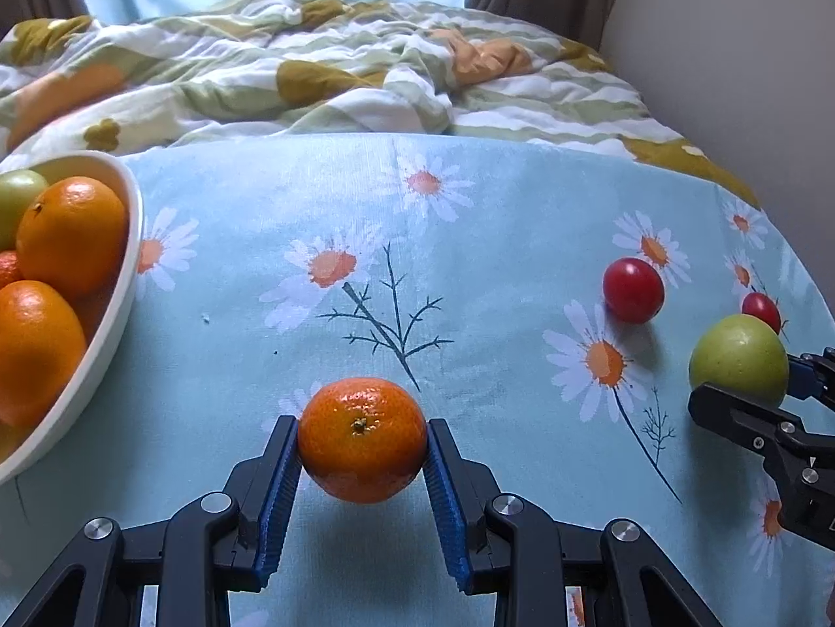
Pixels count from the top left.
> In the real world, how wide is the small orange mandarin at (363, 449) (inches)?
about 1.4 inches
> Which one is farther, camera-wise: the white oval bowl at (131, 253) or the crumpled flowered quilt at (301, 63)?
the crumpled flowered quilt
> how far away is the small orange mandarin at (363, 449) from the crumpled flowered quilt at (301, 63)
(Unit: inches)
about 24.8 inches
